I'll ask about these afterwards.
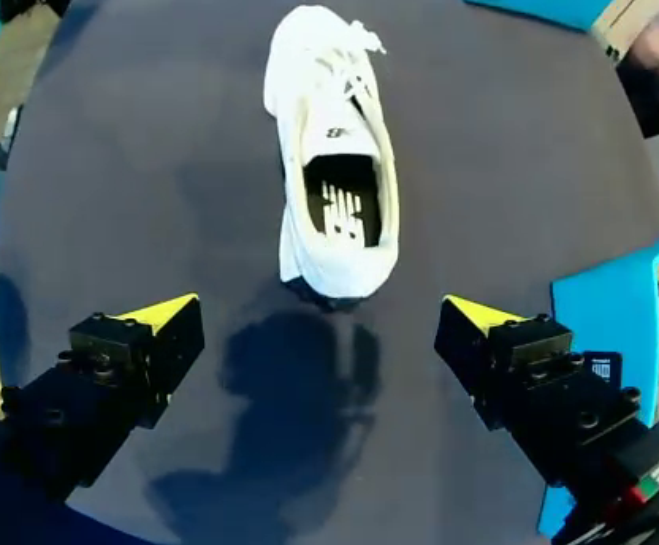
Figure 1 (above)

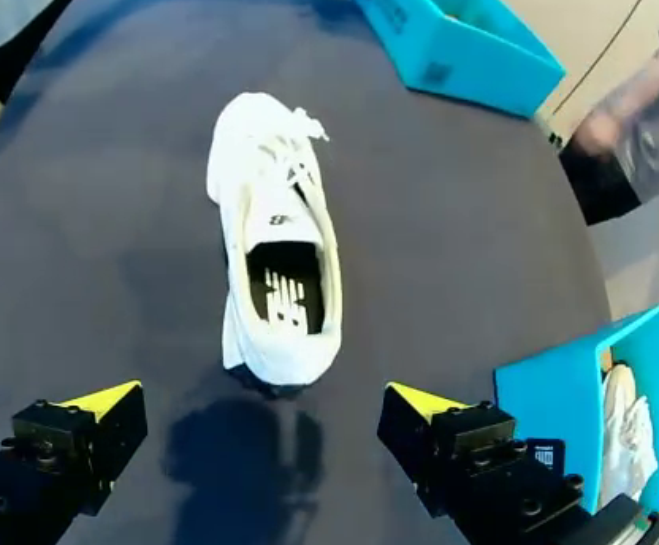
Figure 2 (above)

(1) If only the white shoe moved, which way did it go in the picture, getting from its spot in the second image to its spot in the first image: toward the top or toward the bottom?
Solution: Toward the top
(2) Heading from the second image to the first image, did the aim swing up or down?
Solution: Down
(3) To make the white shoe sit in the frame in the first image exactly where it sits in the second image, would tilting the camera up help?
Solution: Yes
